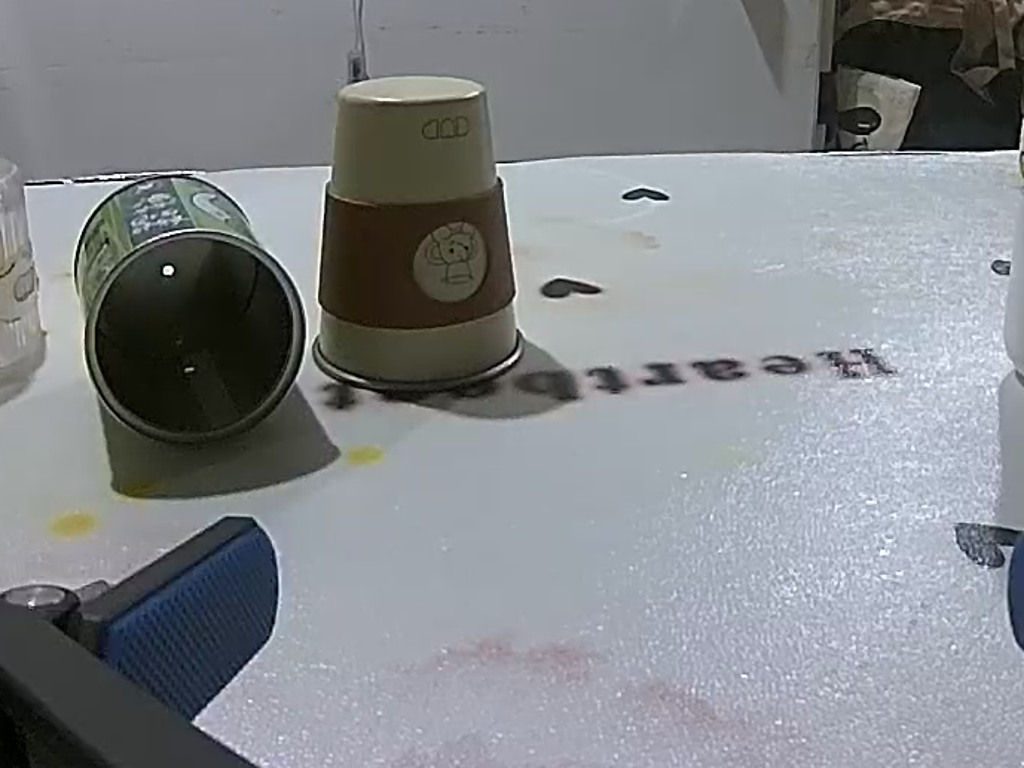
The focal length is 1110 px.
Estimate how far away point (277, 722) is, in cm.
22.3
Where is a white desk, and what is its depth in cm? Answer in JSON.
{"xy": [718, 525], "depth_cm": 31.5}
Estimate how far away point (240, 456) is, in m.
0.34
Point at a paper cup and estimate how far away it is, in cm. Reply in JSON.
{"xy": [416, 233], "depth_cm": 38.4}
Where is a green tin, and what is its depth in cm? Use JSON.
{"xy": [182, 314], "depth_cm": 33.4}
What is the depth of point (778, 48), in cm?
136.9
